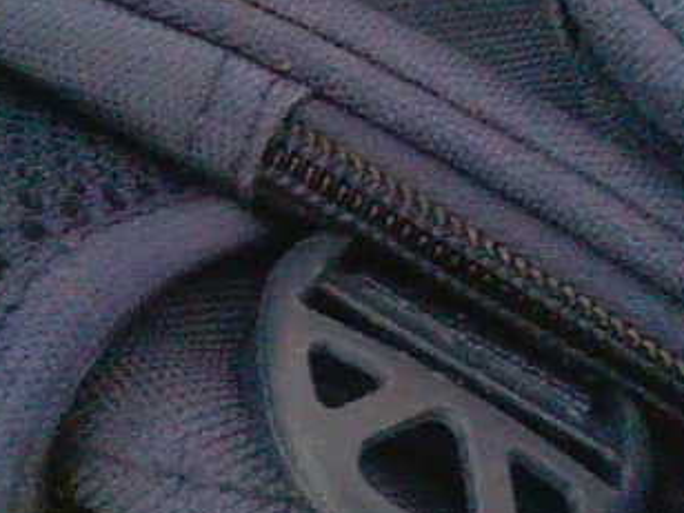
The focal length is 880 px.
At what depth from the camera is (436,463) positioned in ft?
0.24

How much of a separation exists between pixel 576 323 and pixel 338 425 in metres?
0.03

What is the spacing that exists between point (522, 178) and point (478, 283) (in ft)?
0.04

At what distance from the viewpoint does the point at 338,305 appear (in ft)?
0.25

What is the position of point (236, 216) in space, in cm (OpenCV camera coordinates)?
(-1.0, -0.4, 8.1)

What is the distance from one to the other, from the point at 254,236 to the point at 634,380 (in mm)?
39

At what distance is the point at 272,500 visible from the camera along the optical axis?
67 mm

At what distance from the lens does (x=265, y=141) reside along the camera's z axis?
0.08m

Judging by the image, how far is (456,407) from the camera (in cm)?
7.3

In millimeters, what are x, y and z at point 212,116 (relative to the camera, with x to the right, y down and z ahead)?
(-12, -13, 81)

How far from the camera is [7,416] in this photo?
0.209 feet

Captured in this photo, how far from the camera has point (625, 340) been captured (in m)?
0.08

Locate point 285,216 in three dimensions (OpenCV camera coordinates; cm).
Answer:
(-0.5, -0.4, 8.3)

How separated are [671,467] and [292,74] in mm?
53

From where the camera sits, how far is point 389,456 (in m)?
0.07

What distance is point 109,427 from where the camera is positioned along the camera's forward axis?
68mm

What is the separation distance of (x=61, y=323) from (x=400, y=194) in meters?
0.03
